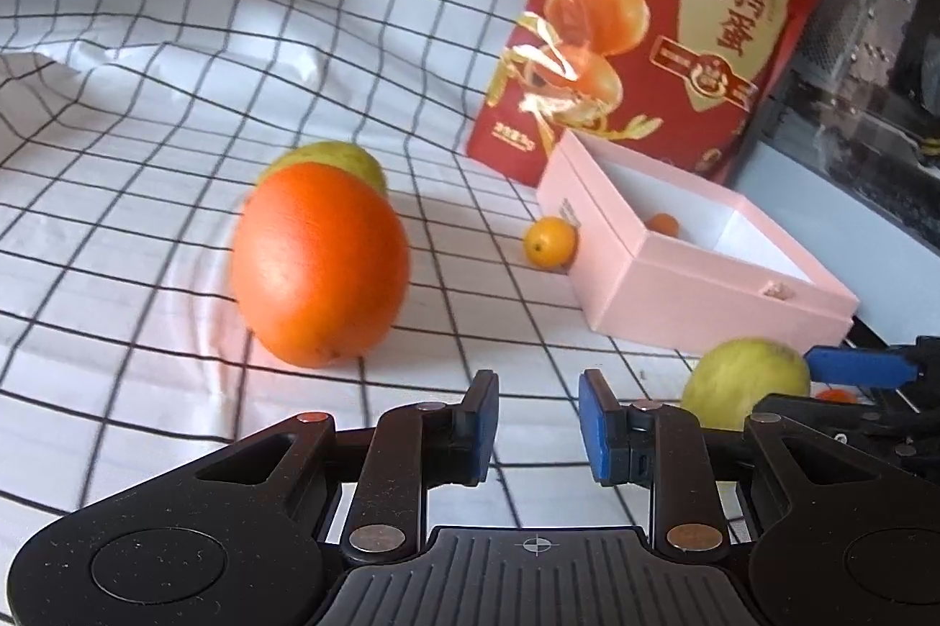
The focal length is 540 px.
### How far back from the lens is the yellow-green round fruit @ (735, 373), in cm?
About 20.3 cm.

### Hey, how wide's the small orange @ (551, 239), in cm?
About 3.4 cm.

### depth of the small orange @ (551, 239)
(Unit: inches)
About 13.5 in.

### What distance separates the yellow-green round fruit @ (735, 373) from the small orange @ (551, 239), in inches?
About 6.5 in.

